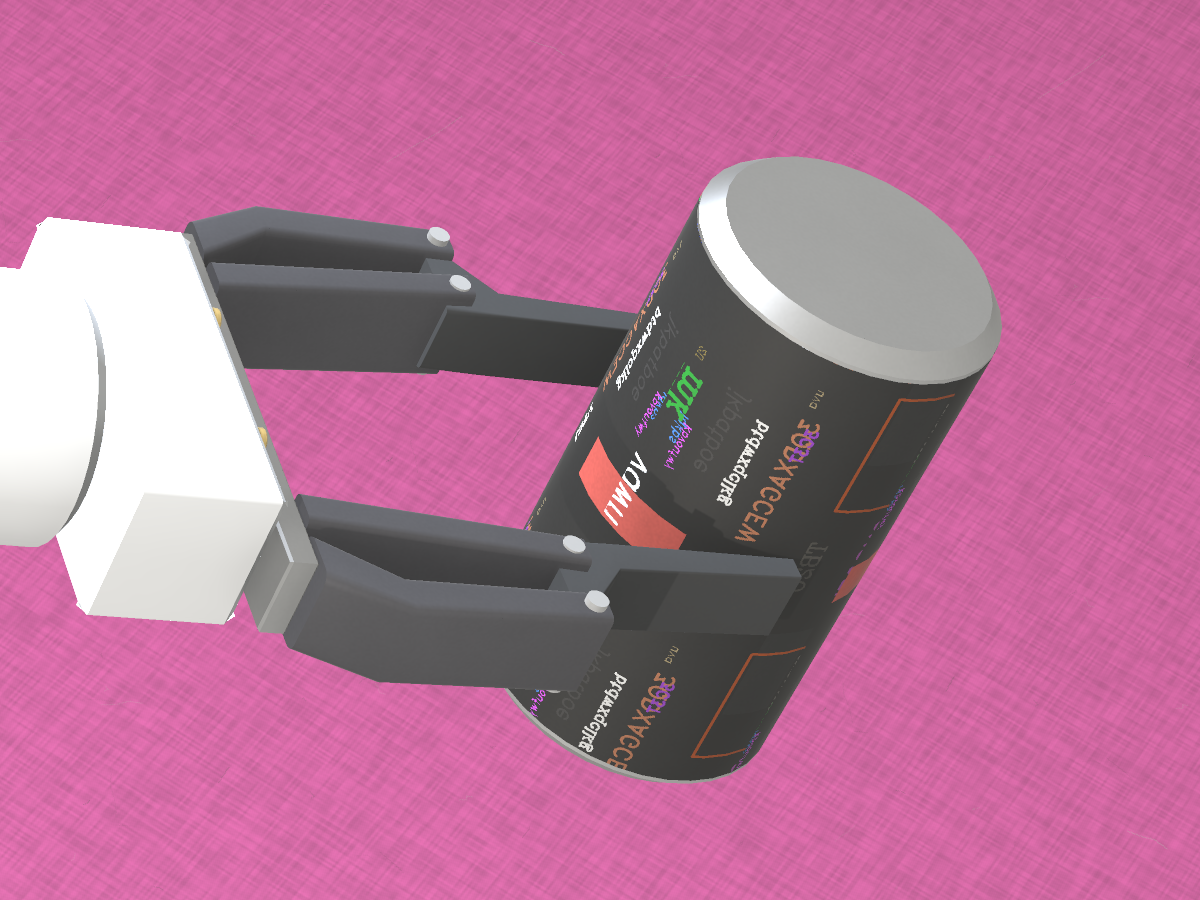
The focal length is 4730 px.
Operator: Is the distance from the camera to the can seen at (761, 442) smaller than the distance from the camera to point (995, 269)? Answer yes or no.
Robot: yes
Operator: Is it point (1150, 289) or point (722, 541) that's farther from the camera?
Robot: point (1150, 289)
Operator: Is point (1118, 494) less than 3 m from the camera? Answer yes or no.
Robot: yes
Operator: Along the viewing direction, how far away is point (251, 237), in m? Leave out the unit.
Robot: 0.95
